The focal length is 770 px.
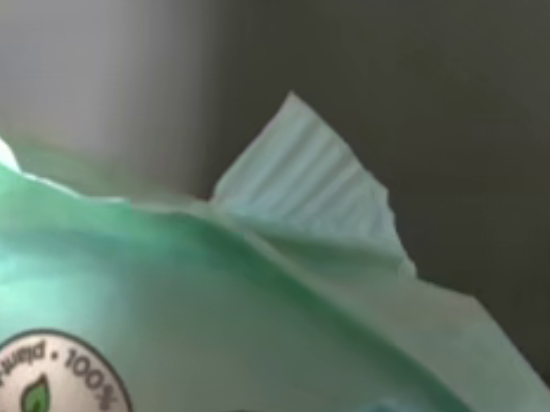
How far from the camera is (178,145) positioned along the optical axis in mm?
177

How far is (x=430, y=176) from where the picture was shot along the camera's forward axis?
0.204 metres

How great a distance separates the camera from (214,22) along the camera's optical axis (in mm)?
171

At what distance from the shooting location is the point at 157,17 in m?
0.165

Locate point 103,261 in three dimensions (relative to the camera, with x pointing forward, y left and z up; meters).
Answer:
(0.071, 0.016, -0.005)

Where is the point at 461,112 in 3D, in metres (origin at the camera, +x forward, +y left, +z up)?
(0.200, -0.043, 0.022)

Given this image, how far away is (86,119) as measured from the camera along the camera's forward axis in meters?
0.168

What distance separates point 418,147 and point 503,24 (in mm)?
33

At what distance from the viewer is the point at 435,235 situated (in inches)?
8.27

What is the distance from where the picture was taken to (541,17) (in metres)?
0.199

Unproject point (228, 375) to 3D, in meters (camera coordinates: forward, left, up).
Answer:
(0.065, 0.004, -0.014)

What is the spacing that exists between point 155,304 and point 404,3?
0.440ft

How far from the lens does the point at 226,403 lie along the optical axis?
0.208ft

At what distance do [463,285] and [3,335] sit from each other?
0.168 m

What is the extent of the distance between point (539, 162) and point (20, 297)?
17.1 cm

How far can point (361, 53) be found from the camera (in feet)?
0.609
